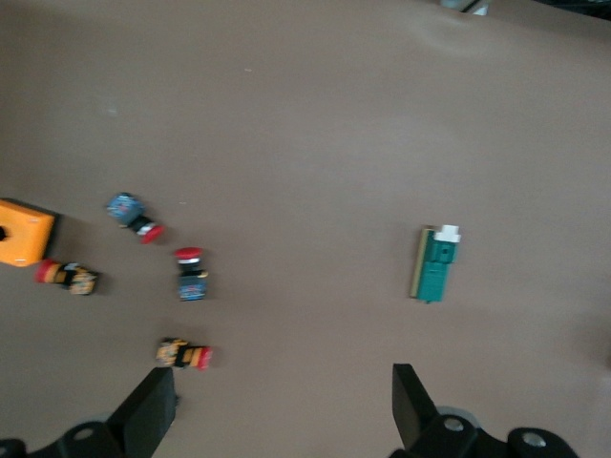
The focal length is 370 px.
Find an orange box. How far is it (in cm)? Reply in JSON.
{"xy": [26, 224], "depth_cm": 48.9}
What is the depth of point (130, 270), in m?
0.569
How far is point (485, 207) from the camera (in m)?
0.641
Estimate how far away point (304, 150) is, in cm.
58.3
